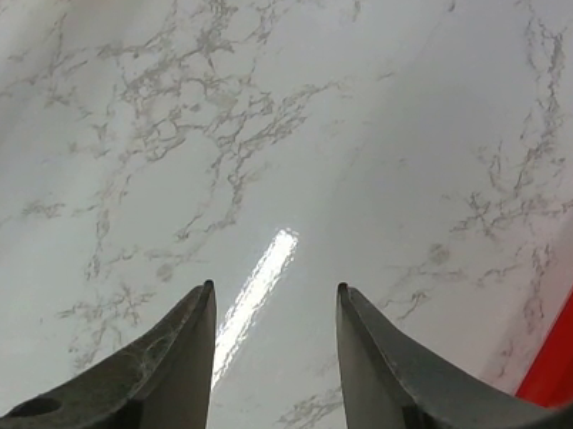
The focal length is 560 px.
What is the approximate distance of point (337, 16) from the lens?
0.408m

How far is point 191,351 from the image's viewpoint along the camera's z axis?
0.109 m

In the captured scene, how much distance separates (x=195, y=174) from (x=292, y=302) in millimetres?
121

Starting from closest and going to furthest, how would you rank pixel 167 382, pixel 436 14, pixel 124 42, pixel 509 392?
1. pixel 167 382
2. pixel 509 392
3. pixel 436 14
4. pixel 124 42

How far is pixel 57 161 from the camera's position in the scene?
1.479 ft

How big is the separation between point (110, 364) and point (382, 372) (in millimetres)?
45

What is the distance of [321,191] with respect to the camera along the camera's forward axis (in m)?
0.388

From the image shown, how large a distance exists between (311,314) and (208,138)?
0.151 m

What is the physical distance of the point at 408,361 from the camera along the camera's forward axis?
0.304ft

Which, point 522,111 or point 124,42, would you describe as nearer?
point 522,111

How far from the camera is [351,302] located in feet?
0.414

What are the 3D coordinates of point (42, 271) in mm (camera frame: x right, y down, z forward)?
(-193, 45, 437)

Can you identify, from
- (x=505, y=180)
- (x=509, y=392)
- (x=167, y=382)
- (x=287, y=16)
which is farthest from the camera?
(x=287, y=16)

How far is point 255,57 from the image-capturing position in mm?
420

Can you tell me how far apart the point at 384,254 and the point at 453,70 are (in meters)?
0.134

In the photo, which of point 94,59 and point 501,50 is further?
point 94,59

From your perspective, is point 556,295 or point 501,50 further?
point 501,50

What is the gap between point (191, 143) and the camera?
0.421 metres

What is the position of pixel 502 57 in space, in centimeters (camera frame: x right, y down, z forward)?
(14.4, -10.4, 37.2)

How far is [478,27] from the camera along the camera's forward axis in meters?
0.380

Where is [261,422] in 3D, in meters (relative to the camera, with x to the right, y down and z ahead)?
(-0.017, 0.139, 0.371)

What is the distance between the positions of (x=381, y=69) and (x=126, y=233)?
0.223 m

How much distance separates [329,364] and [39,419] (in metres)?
0.316
